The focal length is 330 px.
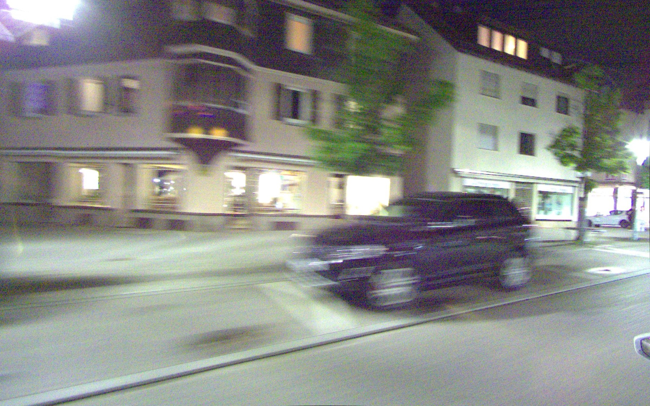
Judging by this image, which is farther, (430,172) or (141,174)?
(430,172)

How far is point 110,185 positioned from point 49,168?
13.2 feet

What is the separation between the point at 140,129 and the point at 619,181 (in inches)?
1502

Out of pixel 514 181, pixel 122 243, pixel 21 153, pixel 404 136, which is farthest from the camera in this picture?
pixel 514 181

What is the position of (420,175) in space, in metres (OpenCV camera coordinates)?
(5.67, -1.77, 20.27)

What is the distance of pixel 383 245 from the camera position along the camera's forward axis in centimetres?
455

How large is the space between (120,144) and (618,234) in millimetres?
23979

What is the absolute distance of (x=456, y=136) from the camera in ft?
59.6

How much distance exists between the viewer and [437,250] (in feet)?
16.2

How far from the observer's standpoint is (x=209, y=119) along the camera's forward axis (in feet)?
39.6

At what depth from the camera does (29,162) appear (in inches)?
662

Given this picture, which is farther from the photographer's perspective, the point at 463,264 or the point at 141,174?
the point at 141,174

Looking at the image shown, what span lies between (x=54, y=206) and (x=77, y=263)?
11.3 meters

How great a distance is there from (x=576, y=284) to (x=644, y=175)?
1854 cm

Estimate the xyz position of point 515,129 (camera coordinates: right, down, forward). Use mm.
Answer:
(11406, -4408, 20219)

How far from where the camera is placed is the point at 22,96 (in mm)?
15021

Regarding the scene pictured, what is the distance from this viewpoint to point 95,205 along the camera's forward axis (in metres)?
14.1

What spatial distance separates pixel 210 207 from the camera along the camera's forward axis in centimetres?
1301

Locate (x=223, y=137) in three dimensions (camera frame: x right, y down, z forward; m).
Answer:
(-3.87, -2.44, 12.47)

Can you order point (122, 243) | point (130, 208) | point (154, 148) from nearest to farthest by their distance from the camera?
1. point (122, 243)
2. point (154, 148)
3. point (130, 208)

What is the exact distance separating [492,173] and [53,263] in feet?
65.5

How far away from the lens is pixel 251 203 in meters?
13.9

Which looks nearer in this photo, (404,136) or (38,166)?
(404,136)
